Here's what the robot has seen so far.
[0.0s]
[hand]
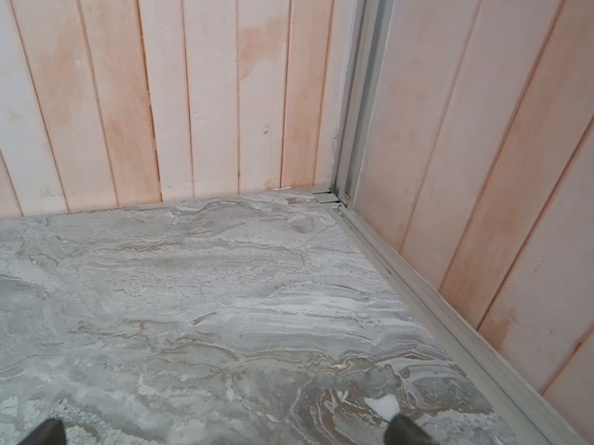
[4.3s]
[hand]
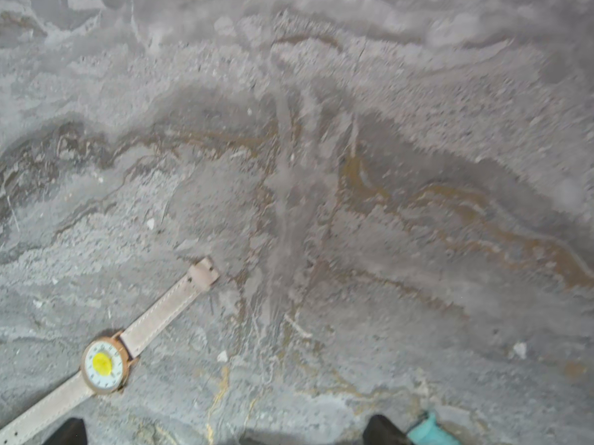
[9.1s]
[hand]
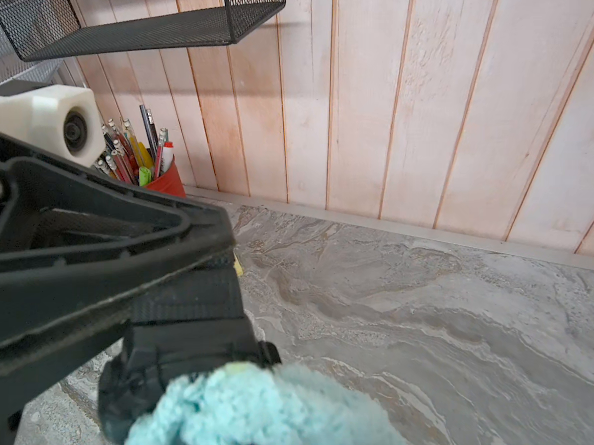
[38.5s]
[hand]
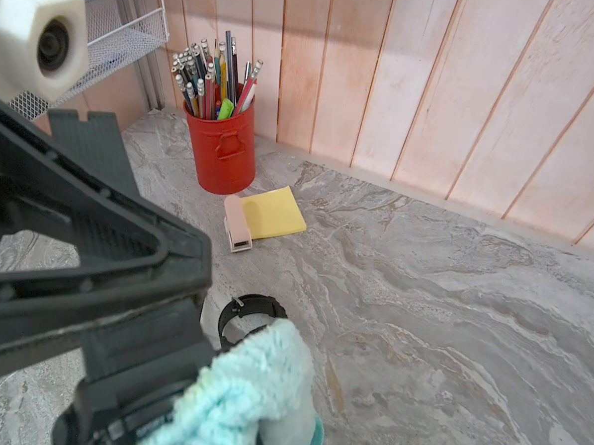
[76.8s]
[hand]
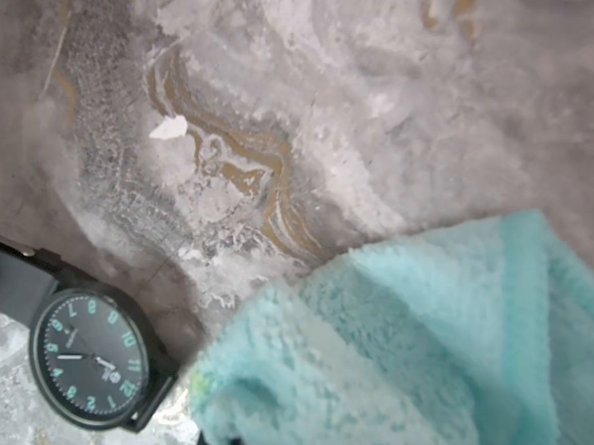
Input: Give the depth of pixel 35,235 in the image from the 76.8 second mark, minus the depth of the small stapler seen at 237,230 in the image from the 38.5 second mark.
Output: -0.310 m
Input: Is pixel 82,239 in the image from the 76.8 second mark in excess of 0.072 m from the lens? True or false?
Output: true
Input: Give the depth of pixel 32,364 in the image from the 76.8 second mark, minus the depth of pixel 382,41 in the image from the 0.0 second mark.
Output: -0.361 m
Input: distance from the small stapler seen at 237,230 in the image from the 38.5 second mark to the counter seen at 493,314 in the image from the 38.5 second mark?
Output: about 0.290 m
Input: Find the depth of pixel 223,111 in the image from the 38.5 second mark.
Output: about 0.413 m
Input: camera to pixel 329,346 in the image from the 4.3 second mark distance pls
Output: about 0.180 m
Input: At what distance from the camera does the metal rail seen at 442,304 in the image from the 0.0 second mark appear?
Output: about 0.365 m
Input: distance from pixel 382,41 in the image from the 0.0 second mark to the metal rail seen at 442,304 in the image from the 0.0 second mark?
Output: about 0.292 m
